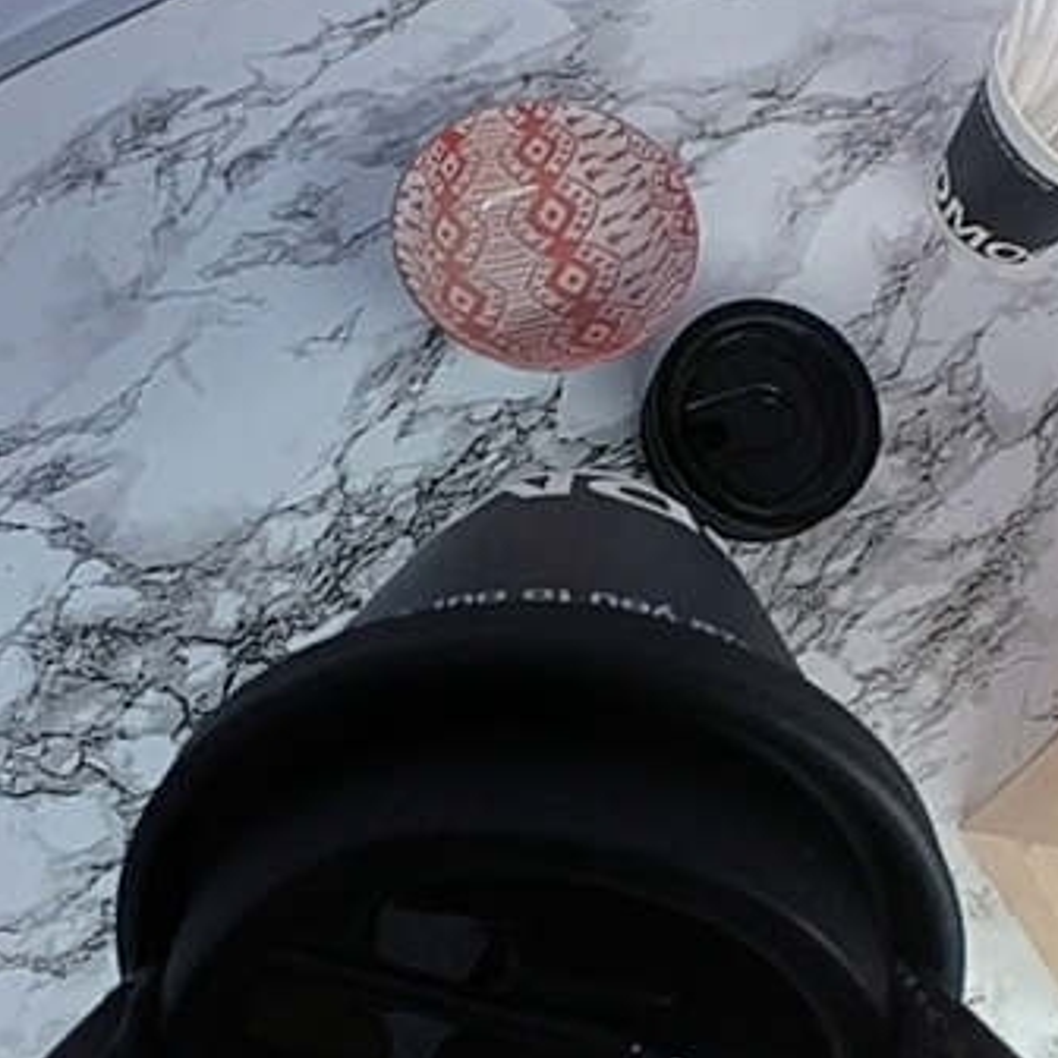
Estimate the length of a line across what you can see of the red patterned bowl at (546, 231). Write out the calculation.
True span ~ 12.0 cm
Edges: (392, 234), (700, 234)
Apparent span = 700 - 392 = 308 px
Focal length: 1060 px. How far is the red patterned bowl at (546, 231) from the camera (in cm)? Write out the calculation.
Distance = focal length * true span / apparent span = 1060 * 12.0 / 308 = 41.3 cm
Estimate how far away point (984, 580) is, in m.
0.426
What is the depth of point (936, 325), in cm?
45.4
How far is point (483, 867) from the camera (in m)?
0.077
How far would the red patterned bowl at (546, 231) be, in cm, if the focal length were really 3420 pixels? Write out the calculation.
Distance = focal length * true span / apparent span = 3420 * 12.0 / 308 = 133.2 cm
